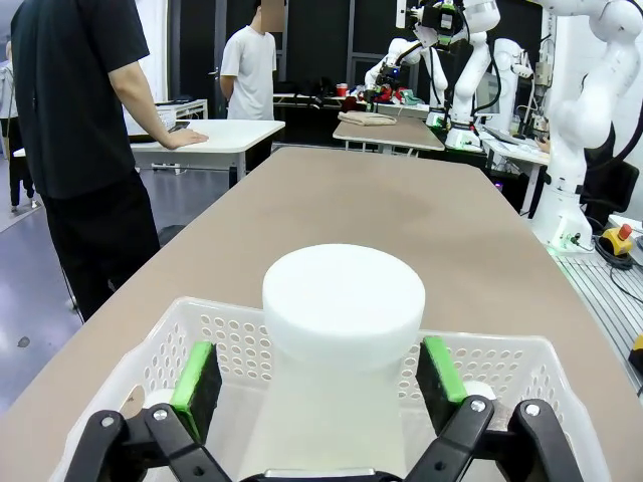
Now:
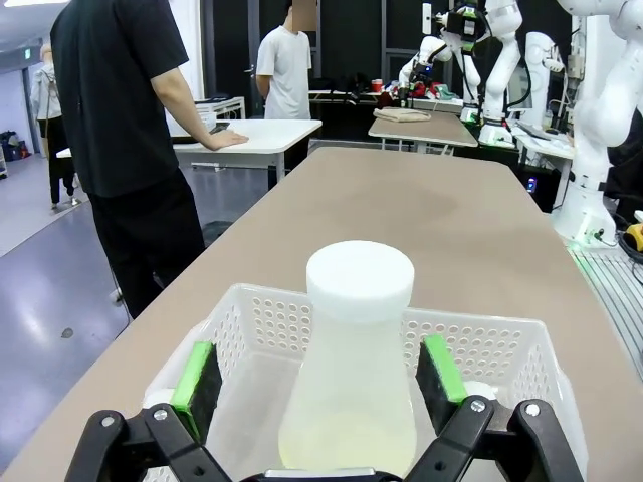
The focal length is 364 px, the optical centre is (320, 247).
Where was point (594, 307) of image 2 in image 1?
[585, 316]
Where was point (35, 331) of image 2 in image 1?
out of view
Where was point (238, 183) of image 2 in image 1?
[199, 187]
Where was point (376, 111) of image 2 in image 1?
[340, 115]
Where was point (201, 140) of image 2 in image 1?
[159, 138]
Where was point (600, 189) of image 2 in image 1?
[577, 192]
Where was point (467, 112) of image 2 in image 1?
[433, 117]
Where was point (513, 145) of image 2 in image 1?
[481, 149]
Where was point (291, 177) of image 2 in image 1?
[252, 177]
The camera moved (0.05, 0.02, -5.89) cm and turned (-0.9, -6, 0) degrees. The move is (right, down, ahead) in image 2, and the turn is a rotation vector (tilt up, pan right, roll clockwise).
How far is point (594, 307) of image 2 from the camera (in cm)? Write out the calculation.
Same point in image 1: (585, 316)
Lens distortion: too large to triangulate
Depth ≈ 39.8 cm
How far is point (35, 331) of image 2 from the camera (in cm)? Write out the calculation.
Same point in image 1: out of view, so can't triangulate
Depth ≈ 155.6 cm
